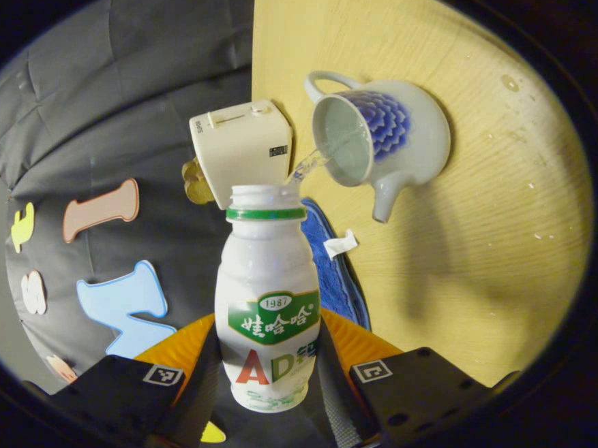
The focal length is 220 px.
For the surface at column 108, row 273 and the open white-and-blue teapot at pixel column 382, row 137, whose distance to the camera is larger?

The surface at column 108, row 273, I'd say.

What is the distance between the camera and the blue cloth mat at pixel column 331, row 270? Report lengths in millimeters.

Maybe 324 millimeters.

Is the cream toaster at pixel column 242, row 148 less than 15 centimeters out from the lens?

No.

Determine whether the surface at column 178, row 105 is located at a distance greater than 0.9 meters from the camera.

No.

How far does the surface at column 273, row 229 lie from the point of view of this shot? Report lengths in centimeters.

That's 9.4 centimeters.

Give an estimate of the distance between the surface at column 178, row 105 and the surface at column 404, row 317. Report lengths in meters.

It comes to 0.777 meters.

